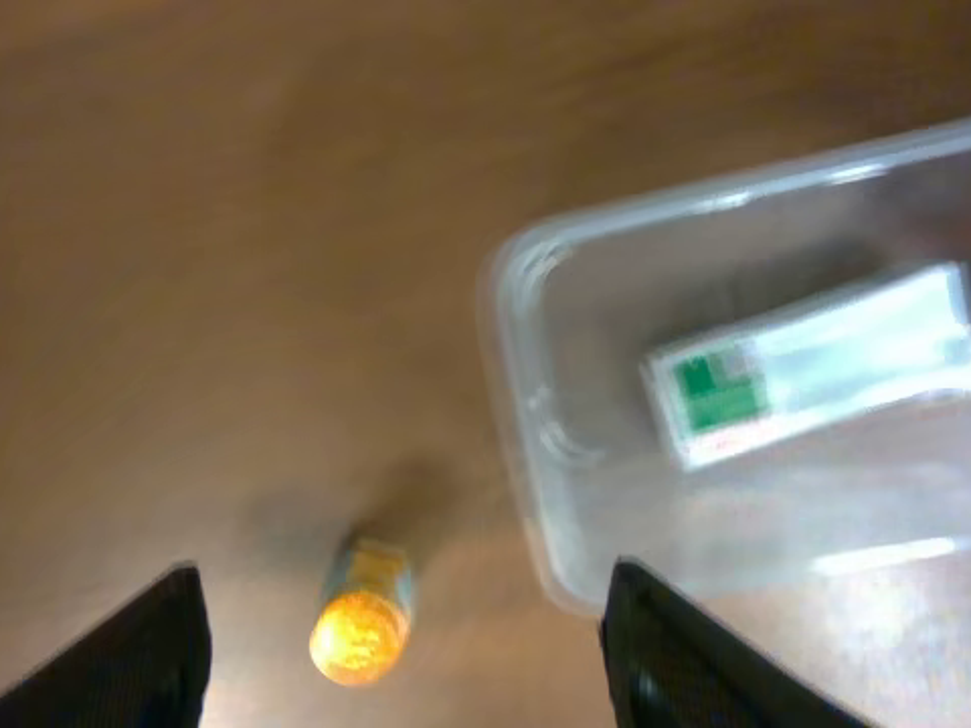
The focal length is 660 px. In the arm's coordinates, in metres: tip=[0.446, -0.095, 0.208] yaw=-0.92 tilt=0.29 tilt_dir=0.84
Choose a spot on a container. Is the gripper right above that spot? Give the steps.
Container: pixel (917, 482)
Where the gripper would land: (438, 358)
Gap right in the picture ≈ 0.231 m
Gap up in the picture ≈ -0.056 m
Picture right, in the arm's axes = (cos(yaw), sin(yaw)) = (cos(-0.92), sin(-0.92)) = (0.606, -0.796)
Picture up, in the arm's axes = (-sin(yaw), cos(yaw)) = (0.796, 0.606)
Move = gap right * picture right + gap up * picture up = 0.231 * (0.606, -0.796) + (-0.056) * (0.796, 0.606) = (0.095, -0.218) m
New position = tip + move = (0.446, -0.095) + (0.095, -0.218) = (0.541, -0.313) m
Distance to move = sqrt(0.095^2 + (-0.218)^2) = 0.238 m
Lined up (within 0.02 m)? 0.238 >= 0.02, so no
